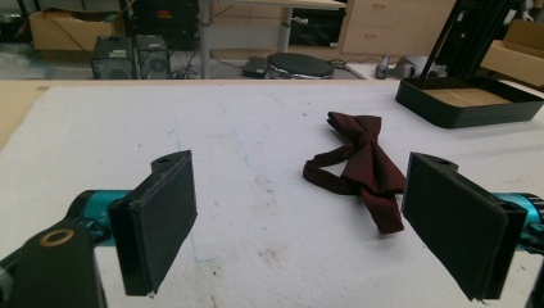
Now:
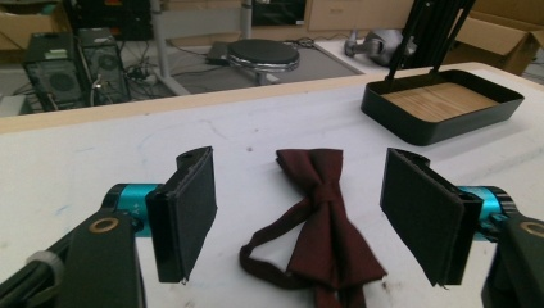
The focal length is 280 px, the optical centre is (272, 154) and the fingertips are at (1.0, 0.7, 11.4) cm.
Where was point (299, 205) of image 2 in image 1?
[347, 147]
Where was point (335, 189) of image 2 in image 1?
[375, 139]
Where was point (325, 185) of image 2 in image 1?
[368, 133]
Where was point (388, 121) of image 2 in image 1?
[418, 108]
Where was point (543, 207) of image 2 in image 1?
out of view
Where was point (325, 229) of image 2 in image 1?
[369, 157]
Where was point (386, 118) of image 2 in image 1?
[417, 105]
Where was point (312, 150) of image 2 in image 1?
[356, 116]
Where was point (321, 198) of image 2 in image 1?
[365, 140]
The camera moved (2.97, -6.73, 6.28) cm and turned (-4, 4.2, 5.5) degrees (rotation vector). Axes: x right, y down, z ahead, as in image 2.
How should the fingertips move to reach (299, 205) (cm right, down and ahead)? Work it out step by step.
In image 1: (347, 147)
Lens distortion: small
With the camera's turn undone = (347, 147) rotated by (4, -4.2, -5.5) degrees = (324, 122)
Parallax in y = 122 − 205 = -83 px
Pixels from centre = 122 − 154 = -32 px
Depth = (focal length × move down − pixels from centre × move ahead) ÷ parallax = (280 × (-6.73) − (-32) × 6.28) ÷ (-83) = (-1884.4 − (-200.96)) ÷ (-83) = -1683.44 ÷ (-83) = 20.3 cm
Right of the camera = (x − centre x) × depth ÷ focal length = (299 − 272) × 20.3 ÷ 280 = 2.0 cm
Down from the camera = (y − centre y) × depth ÷ focal length = (205 − 154) × 20.3 ÷ 280 = 3.7 cm
Offset = (right, down, depth) − fingertips = (2.0, 3.7, 20.3) − (1.0, 0.7, 11.4) = (1.0, 3.0, 8.9) cm
Between the fingers? no
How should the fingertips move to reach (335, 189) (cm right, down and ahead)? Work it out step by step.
In image 1: (375, 139)
Lens distortion: small
With the camera's turn undone = (375, 139) rotated by (4, -4.2, -5.5) degrees = (350, 111)
Parallax in y = 111 − 189 = -78 px
Pixels from centre = 111 − 154 = -43 px
Depth = (focal length × move down − pixels from centre × move ahead) ÷ parallax = (280 × (-6.73) − (-43) × 6.28) ÷ (-78) = (-1884.4 − (-270.04)) ÷ (-78) = -1614.36 ÷ (-78) = 20.7 cm
Right of the camera = (x − centre x) × depth ÷ focal length = (335 − 272) × 20.7 ÷ 280 = 4.7 cm
Down from the camera = (y − centre y) × depth ÷ focal length = (189 − 154) × 20.7 ÷ 280 = 2.6 cm
Offset = (right, down, depth) − fingertips = (4.7, 2.6, 20.7) − (1.0, 0.7, 11.4) = (3.7, 1.9, 9.3) cm
Between the fingers? no
